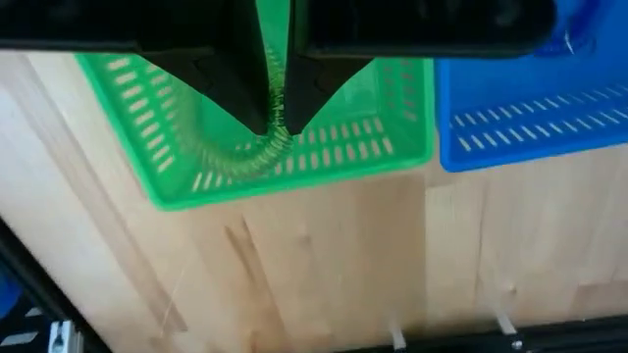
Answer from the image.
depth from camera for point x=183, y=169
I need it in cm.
18.9

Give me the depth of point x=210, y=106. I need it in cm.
20.1

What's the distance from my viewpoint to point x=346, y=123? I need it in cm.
20.1

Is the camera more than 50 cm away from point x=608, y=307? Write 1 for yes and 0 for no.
0

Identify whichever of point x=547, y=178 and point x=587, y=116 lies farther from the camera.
point x=547, y=178

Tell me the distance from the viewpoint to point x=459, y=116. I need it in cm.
19.8

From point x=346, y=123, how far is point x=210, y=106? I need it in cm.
8.7

